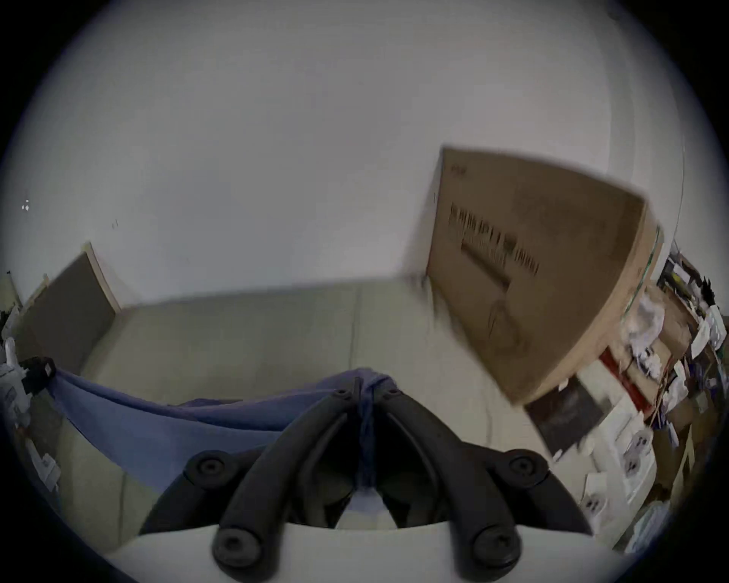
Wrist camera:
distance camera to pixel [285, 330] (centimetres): 56.6
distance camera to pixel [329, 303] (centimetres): 66.3
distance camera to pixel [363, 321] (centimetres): 60.3
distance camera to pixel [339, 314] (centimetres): 62.3
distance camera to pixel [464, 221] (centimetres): 55.3
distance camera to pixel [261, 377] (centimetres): 43.6
